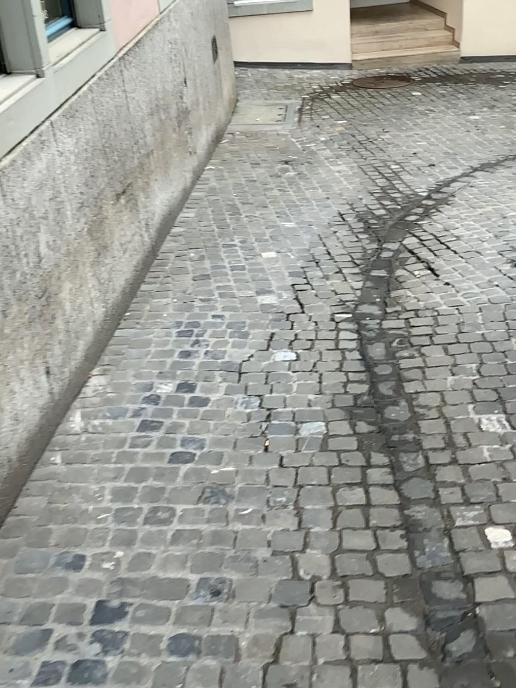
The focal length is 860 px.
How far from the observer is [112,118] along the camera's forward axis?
4.16m

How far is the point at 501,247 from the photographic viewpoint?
15.5ft

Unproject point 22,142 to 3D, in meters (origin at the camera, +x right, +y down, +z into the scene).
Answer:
(-0.83, -0.71, 3.01)

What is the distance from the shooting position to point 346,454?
2997mm

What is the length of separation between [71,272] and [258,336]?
91 cm

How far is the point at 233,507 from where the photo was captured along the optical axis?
275cm

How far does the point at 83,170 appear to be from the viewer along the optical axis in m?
3.66

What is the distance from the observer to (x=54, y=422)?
321cm

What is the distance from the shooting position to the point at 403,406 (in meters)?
3.27

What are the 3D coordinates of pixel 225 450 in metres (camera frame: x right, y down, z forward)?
(-0.11, 0.37, 3.06)

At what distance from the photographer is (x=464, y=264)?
455 centimetres

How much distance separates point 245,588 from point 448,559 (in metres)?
0.57

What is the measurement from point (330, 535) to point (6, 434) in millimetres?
1060

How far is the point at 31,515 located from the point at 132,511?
0.31m

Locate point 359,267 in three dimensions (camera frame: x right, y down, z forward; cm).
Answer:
(54, -41, 462)

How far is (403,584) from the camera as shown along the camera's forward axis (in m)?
2.37
